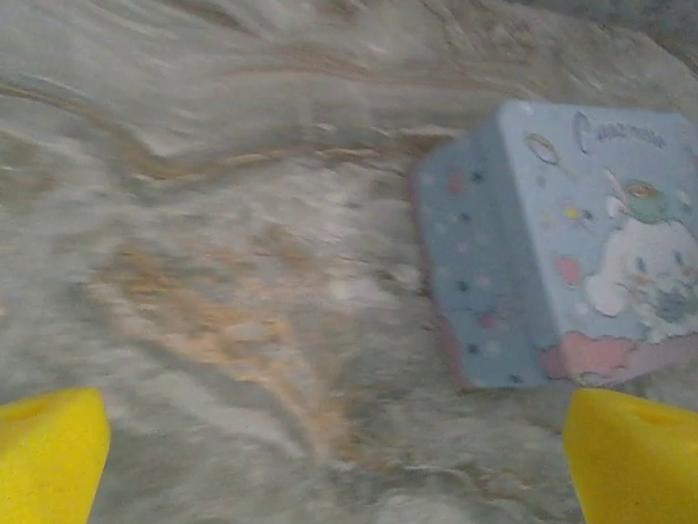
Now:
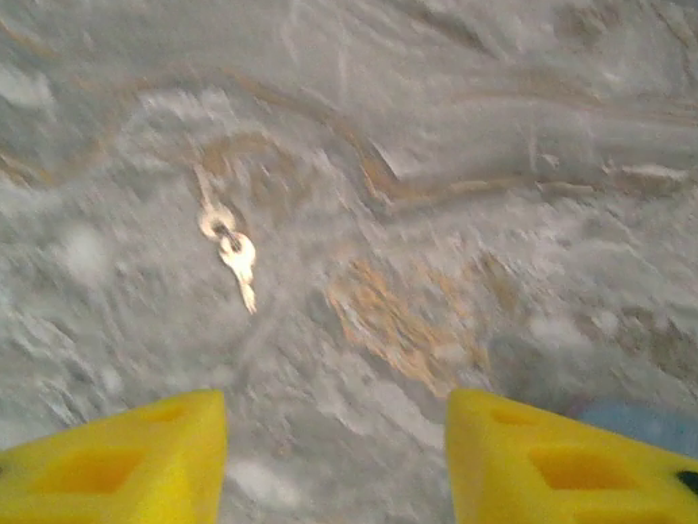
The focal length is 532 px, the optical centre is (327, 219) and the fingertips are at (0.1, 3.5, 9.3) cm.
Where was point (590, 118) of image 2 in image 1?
[362, 87]
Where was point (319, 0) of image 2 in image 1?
out of view
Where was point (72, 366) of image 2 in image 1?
out of view
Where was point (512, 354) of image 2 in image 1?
[315, 322]
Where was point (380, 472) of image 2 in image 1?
[177, 472]
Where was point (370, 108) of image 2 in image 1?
[119, 91]
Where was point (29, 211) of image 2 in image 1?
out of view
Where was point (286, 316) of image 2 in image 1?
[38, 318]
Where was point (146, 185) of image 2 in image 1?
out of view
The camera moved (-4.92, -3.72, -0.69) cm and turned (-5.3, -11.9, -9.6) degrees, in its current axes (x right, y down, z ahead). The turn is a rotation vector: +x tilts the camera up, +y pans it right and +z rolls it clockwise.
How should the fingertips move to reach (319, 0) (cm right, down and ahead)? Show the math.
Match in image 1: out of view, so can't triangulate
Depth by eye ≈ 24.2 cm
Right of the camera = (x - centre x) · depth / focal length = (319 - 327) · 24.2 / 532 = -0.4 cm
Down from the camera = (y - centre y) · depth / focal length = (0 - 219) · 24.2 / 532 = -10.0 cm
Offset = (right, down, depth) - fingertips = (-0.4, -10.0, 24.2) - (0.1, 3.5, 9.3) = (-0.5, -13.5, 14.9) cm
Between the fingers? no
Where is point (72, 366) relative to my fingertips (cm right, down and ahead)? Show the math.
Match in image 1: out of view, so can't triangulate
Depth by eye ≈ 18.9 cm
Right of the camera ≈ -9.2 cm
Down from the camera ≈ 5.3 cm
Offset = (right, down, depth) - fingertips = (-9.2, 5.3, 18.9) - (0.1, 3.5, 9.3) = (-9.3, 1.8, 9.6) cm
Between the fingers? no
